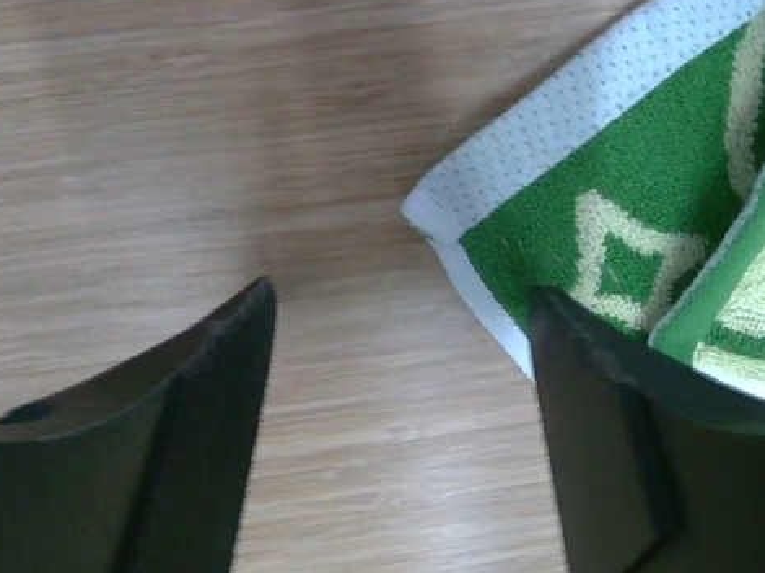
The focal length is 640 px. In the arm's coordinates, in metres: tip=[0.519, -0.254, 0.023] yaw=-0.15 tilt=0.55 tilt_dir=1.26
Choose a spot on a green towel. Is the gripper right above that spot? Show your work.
Green towel: pixel (721, 178)
Spot straight below the gripper: (405, 283)
Error right in the picture ≈ 0.075 m
Error up in the picture ≈ 0.025 m
Picture right, in the arm's axes = (cos(yaw), sin(yaw)) = (cos(-0.15), sin(-0.15)) = (0.989, -0.149)
Picture up, in the arm's axes = (-sin(yaw), cos(yaw)) = (0.149, 0.989)
Move = error right * picture right + error up * picture up = 0.075 * (0.989, -0.149) + 0.025 * (0.149, 0.989) = (0.078, 0.014) m
Goal = tip + move = (0.519, -0.254) + (0.078, 0.014) = (0.597, -0.240) m
Length of the move = sqrt(0.078^2 + 0.014^2) = 0.079 m
Lined up (within 0.02 m)? 0.079 >= 0.02, so no
